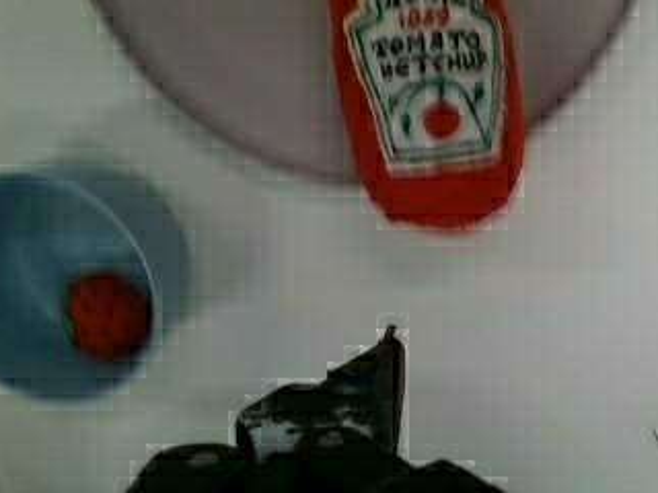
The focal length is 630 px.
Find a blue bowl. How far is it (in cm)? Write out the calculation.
Pixel: (77, 220)
Edges: (85, 165), (85, 397)
Size in the image = 397 − 165 = 232 px
Actual size ≈ 10.6 cm
Depth = focal length × actual size / size in the image = 630 × 10.6 / 232 = 28.8 cm
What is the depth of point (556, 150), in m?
0.300
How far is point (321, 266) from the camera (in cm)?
28.9
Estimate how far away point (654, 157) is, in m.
0.300
